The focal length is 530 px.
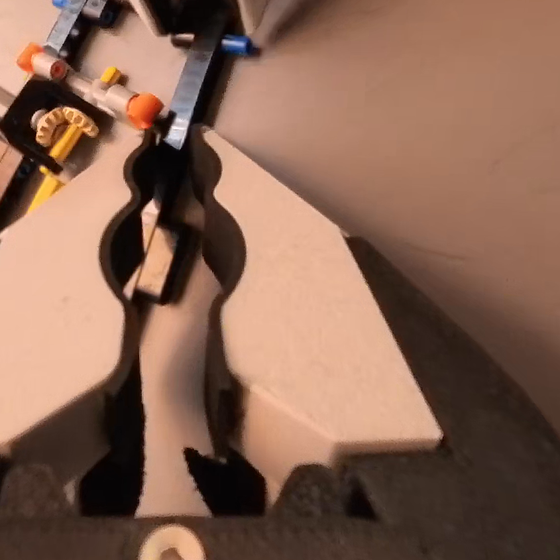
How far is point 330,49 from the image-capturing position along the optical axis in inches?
5.52

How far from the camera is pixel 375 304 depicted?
0.087 metres

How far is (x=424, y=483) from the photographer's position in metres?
0.068

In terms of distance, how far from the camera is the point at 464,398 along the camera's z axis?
3.04 inches

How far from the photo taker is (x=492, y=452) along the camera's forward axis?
0.237 ft

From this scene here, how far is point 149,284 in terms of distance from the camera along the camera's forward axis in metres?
0.141
